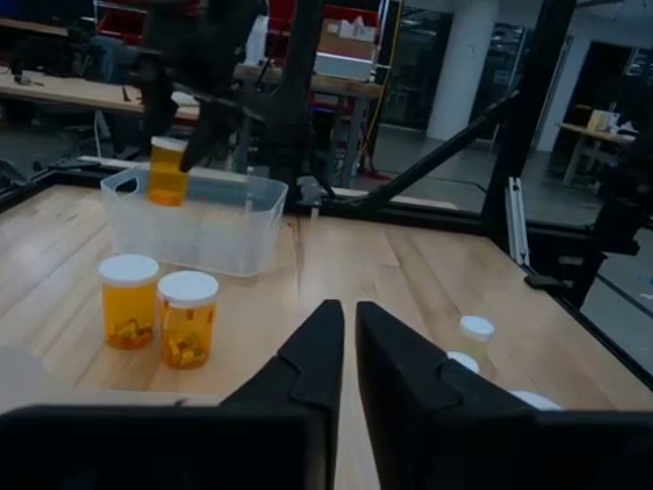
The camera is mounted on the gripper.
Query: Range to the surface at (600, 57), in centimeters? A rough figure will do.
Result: 456 centimeters
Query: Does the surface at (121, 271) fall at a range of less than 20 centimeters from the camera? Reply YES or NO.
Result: NO
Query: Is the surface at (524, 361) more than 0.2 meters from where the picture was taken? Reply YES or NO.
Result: YES
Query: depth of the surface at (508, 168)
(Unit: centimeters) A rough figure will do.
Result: 74 centimeters
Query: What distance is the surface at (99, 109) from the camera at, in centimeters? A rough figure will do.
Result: 207 centimeters
